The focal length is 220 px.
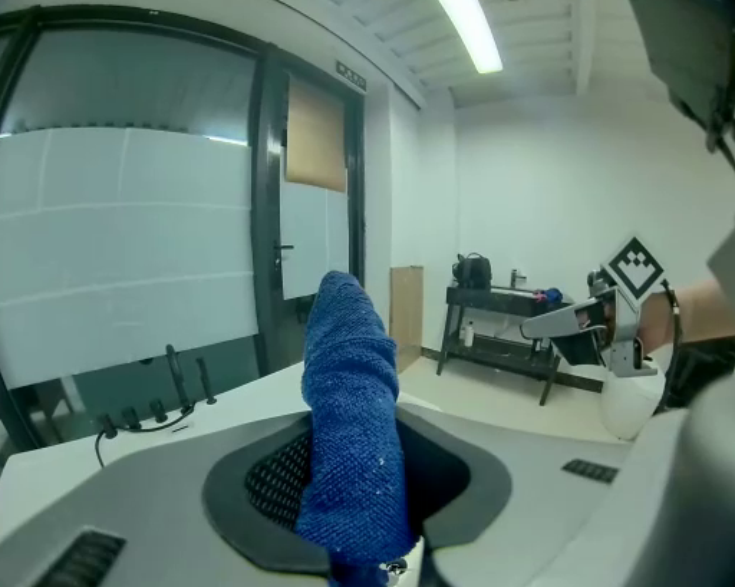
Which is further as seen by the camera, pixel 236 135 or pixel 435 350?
pixel 435 350

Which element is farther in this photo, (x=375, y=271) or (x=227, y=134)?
(x=375, y=271)

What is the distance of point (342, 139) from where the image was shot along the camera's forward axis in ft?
5.063

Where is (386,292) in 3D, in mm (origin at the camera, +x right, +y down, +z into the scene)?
(158, -12, 1756)

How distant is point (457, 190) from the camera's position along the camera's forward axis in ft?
6.554

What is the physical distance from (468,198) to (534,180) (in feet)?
2.130

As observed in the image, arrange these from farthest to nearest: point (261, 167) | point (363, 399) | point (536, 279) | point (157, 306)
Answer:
point (536, 279)
point (261, 167)
point (157, 306)
point (363, 399)

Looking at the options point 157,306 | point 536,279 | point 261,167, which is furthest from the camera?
point 536,279

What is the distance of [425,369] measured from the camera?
200.4cm

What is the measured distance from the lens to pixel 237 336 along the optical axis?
1.145 meters

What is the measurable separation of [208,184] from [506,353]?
7.675 ft

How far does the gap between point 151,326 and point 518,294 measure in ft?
7.507

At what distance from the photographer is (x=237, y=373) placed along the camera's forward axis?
45.52 inches

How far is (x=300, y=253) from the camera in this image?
1403 mm

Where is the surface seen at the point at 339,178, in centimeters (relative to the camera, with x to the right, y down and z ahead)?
(-20.8, -90.6, 159.0)

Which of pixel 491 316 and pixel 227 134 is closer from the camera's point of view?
pixel 227 134

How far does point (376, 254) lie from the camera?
177.6cm

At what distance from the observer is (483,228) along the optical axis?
76.81 inches

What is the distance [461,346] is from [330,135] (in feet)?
6.565

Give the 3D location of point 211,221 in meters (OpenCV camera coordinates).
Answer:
(-0.816, -0.395, 0.960)

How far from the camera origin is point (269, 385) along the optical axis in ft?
2.649

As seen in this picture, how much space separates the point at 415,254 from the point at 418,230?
0.795 feet

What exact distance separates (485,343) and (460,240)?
102.9cm
